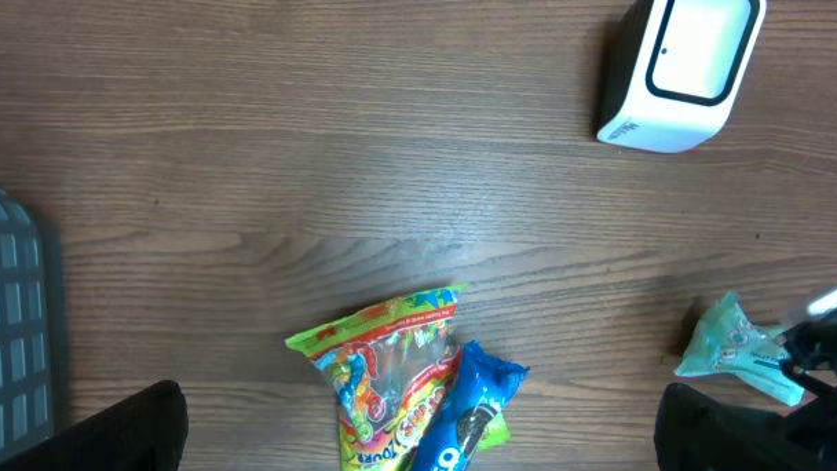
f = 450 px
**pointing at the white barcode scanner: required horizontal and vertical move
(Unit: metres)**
The alignment correction needed for the white barcode scanner in the gripper's frame is 0.207 metres to the right and 0.068 metres up.

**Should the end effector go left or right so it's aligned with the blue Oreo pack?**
In the photo, the blue Oreo pack is found to the right of the gripper.

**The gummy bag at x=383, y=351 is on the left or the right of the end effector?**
In this image, the gummy bag at x=383, y=351 sits on the gripper's left.

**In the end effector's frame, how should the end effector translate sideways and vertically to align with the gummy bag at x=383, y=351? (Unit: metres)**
In the gripper's frame, pointing the fingers straight at the gummy bag at x=383, y=351 calls for a shift of 0.023 metres to the left and 0.140 metres down.

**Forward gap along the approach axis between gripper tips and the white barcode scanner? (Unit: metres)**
To be level with the white barcode scanner, the gripper must still advance 0.305 metres.

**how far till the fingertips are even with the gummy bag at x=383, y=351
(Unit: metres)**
The forward distance from the fingertips along the gripper's axis to the gummy bag at x=383, y=351 is 0.192 metres.

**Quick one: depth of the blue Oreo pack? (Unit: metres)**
The depth of the blue Oreo pack is 0.342 metres.

